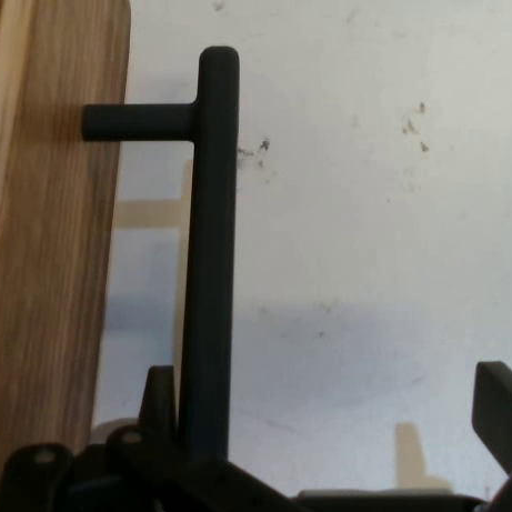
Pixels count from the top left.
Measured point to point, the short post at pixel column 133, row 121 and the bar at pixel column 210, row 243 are 0.059 m apart.
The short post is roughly 0.012 m across.
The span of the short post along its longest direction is 0.039 m.
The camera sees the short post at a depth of 0.237 m.
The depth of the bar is 0.208 m.
